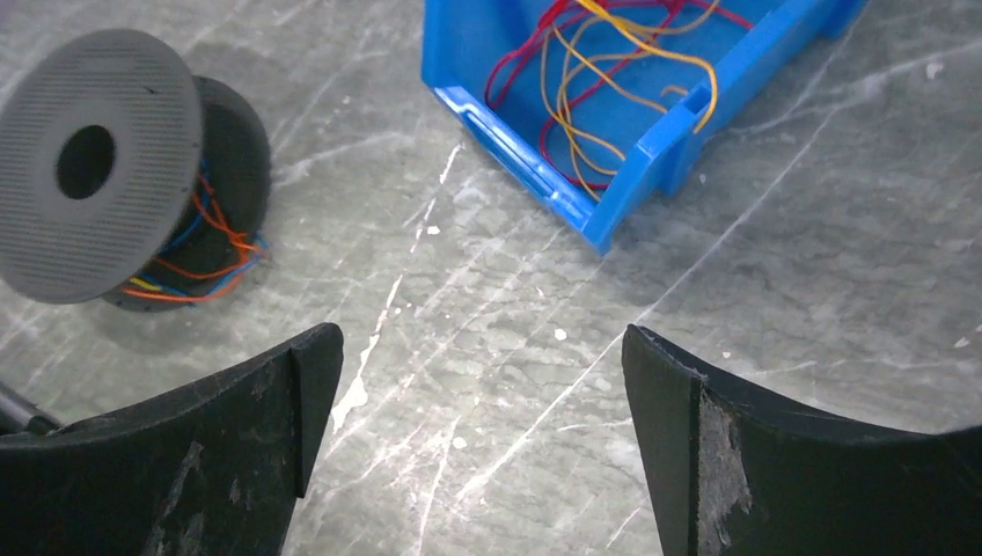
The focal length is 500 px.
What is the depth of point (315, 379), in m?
0.127
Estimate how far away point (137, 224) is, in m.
0.323
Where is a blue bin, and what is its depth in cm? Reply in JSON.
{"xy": [475, 29], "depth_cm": 29.0}
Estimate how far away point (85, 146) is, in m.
0.363
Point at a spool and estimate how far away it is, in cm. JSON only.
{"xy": [131, 136], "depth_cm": 33.7}
